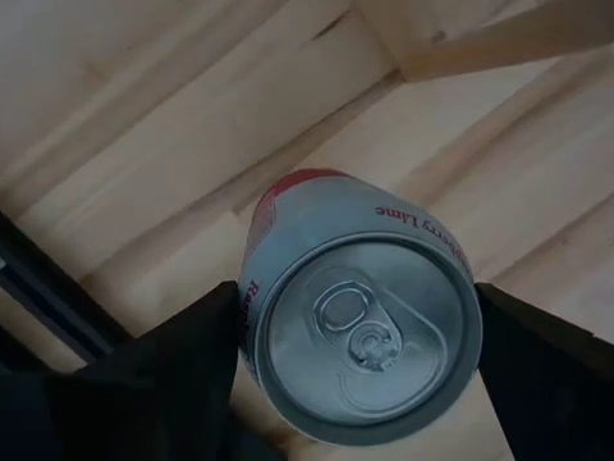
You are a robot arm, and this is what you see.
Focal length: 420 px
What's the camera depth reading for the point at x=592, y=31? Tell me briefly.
Around 99mm.
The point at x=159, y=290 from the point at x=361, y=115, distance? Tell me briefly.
Somewhere around 152mm.
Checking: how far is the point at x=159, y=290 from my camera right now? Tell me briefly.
It's about 242mm away.
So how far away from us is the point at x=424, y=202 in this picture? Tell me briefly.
242mm.
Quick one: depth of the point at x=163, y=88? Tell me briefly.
The depth is 217mm.
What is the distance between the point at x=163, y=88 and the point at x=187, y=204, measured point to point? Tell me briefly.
Looks like 61mm.
